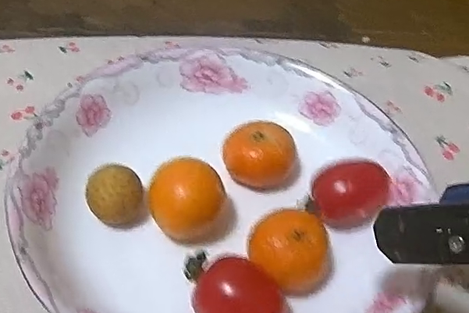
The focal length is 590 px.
Q1. To end up at the small brown fruit at 114,193, should the flowered plate at 26,205 be nudged left or right?
1) right 2) left
A1. 1) right

Q2. Is the small brown fruit at 114,193 thinner than 0.01 m in width?
1) No 2) Yes
A2. 1) No

